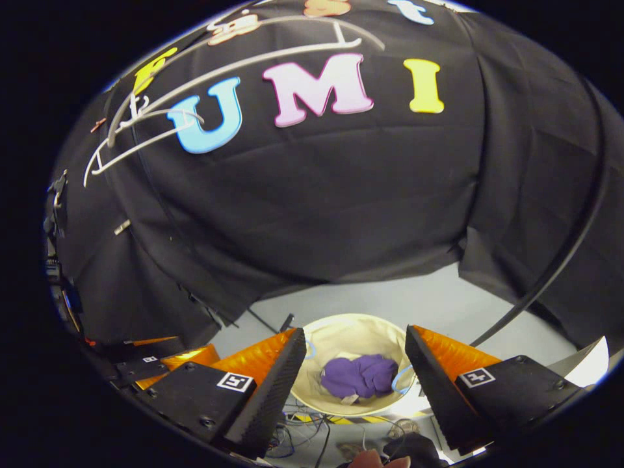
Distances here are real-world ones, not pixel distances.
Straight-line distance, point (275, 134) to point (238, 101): 20.3 centimetres.
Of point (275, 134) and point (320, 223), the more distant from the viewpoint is point (320, 223).
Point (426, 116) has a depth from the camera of 54.4 centimetres.
